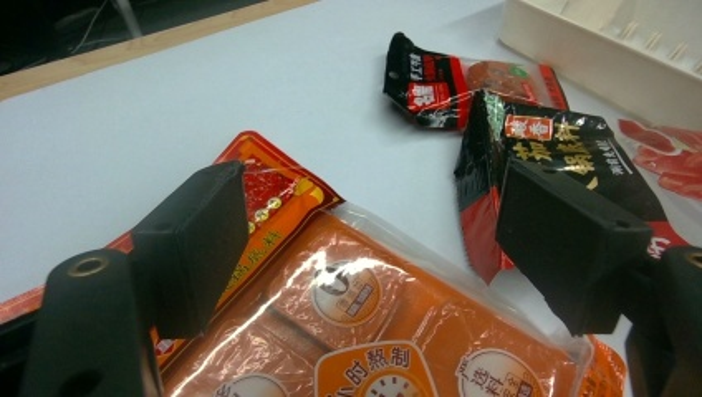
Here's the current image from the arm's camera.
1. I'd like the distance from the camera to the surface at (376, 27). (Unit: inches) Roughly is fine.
15in
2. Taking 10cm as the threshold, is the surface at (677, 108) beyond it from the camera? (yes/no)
Yes
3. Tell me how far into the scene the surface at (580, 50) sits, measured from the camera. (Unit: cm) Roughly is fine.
31cm
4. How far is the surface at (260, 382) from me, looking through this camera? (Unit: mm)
151mm
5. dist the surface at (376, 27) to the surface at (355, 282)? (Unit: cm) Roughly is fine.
31cm
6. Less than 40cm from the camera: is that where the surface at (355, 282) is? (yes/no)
Yes
